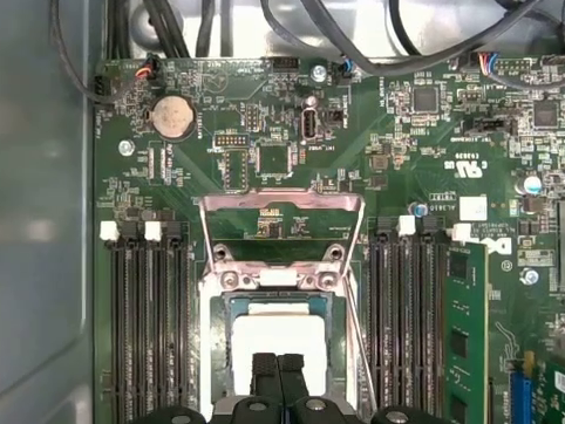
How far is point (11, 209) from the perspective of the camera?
0.153 meters

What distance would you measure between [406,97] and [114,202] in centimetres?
15.2

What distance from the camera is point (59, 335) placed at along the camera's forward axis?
0.633 feet

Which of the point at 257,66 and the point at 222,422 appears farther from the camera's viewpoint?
the point at 257,66

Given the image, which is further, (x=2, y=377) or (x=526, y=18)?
(x=526, y=18)

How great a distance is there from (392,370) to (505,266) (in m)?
0.074

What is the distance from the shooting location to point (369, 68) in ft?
0.680

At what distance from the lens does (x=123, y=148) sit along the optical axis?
0.731ft

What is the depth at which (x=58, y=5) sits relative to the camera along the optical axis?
0.180 metres

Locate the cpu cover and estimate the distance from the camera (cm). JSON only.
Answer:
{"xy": [280, 203], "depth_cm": 22.6}

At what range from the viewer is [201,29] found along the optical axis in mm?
235

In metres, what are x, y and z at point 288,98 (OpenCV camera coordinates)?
(0.003, -0.055, 0.226)

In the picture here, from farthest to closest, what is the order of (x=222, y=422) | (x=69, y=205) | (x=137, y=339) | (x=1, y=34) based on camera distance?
1. (x=137, y=339)
2. (x=69, y=205)
3. (x=1, y=34)
4. (x=222, y=422)

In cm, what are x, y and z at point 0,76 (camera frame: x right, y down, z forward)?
(-9.2, -4.4, 14.4)

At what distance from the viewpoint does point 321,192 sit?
9.00 inches

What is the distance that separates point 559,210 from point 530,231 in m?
0.017

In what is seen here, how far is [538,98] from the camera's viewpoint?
0.231 m

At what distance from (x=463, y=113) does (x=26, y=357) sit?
8.57 inches
